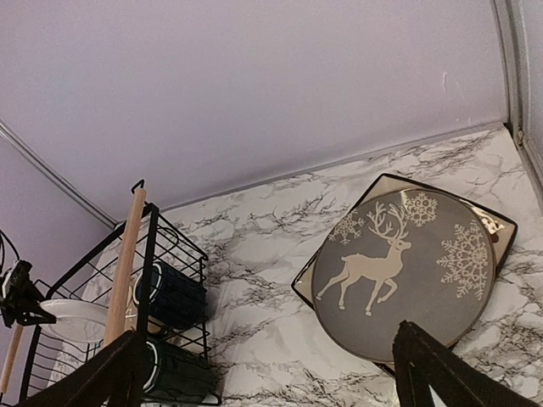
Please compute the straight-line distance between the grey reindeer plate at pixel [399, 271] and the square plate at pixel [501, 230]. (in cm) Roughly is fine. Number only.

13

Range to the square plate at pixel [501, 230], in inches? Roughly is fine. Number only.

10

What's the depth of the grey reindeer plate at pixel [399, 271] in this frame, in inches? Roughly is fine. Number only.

12

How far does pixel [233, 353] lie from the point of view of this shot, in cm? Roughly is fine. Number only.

38

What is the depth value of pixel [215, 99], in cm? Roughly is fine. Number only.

48

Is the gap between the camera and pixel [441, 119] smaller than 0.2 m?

No

